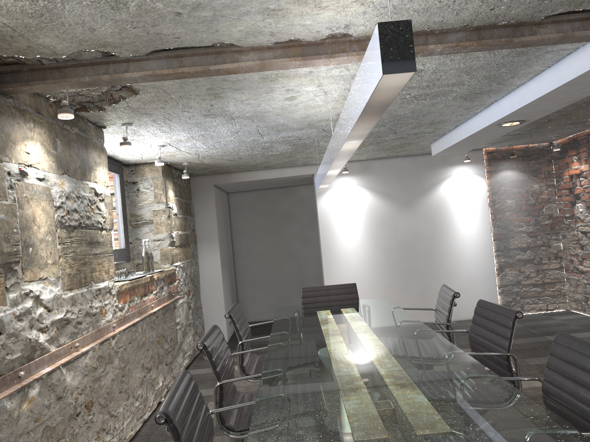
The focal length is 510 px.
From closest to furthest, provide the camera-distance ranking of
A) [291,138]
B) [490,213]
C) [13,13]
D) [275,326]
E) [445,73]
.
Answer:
[13,13]
[445,73]
[275,326]
[291,138]
[490,213]

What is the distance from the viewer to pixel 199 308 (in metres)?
6.29

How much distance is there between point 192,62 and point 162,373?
300 cm

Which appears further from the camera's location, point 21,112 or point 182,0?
point 21,112

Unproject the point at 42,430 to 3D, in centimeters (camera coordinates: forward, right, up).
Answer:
(235, -116, -97)

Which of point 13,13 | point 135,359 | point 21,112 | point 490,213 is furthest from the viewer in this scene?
point 490,213

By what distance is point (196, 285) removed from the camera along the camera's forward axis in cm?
624

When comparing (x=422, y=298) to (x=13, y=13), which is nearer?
(x=13, y=13)

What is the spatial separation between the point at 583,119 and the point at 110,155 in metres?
4.09

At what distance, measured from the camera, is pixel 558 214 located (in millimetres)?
4841

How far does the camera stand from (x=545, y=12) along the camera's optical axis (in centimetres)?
218

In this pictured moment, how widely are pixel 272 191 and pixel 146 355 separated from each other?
13.9 feet

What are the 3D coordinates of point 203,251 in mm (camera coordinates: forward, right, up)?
(6493, -1168, -392)

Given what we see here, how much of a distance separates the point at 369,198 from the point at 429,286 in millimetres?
1354

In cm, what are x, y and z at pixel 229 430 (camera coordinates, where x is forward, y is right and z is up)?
(238, -31, -98)

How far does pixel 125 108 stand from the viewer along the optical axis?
10.1ft

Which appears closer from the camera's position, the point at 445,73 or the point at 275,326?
the point at 445,73

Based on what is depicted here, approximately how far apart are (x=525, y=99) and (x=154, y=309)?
10.4 feet

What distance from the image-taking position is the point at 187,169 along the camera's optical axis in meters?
5.92

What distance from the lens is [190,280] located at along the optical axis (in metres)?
5.86

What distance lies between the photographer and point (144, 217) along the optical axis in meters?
5.15

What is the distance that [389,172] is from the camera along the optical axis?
6526 mm

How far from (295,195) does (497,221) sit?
2.97 meters
